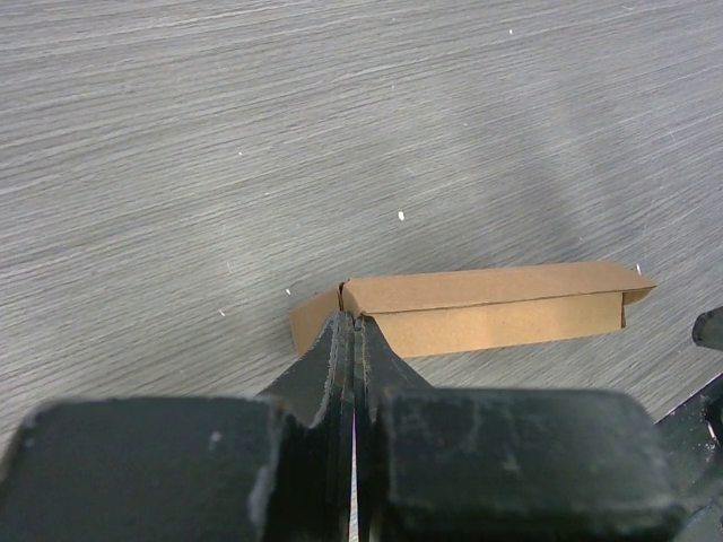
[request] Which direction and how far sideways to align the fingertips with the box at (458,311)?
[reply] Right by 0.038 metres
[request] if the hand moves 0.02 metres straight ahead, does it still fall short of the box
True or false?
[reply] False
